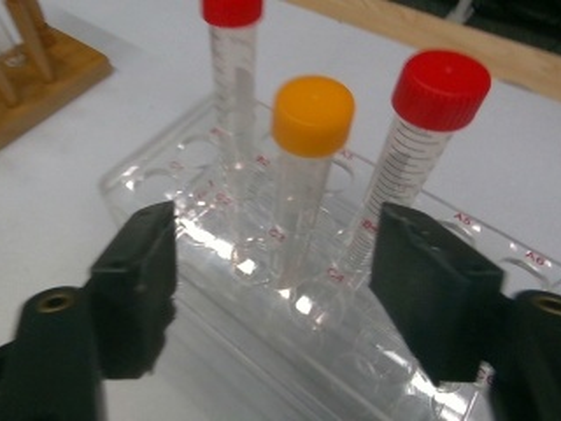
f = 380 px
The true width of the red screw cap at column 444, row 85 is 2.0 cm.
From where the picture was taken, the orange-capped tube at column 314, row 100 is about 9.6 cm away.
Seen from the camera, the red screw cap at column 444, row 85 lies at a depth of 9.0 cm.
